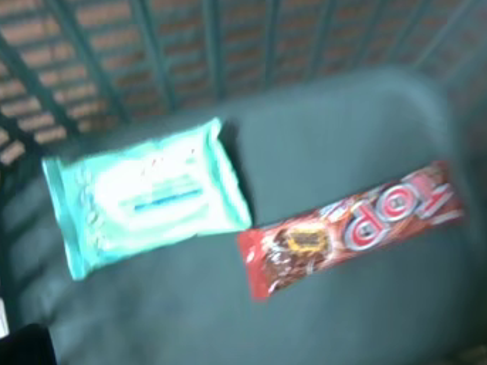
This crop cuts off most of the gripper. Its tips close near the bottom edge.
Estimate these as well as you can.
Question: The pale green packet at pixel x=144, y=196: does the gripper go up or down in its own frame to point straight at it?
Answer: down

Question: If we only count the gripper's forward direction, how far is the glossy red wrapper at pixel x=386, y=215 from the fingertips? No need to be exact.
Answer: approx. 23 cm

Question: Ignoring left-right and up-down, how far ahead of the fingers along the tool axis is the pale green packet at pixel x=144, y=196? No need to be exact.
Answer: approx. 22 cm

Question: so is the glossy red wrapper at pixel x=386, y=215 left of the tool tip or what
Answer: no

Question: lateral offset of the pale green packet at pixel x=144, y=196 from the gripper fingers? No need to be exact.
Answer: 9 cm to the left

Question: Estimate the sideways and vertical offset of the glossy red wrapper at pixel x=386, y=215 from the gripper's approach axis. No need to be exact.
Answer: 9 cm to the right, then 10 cm down

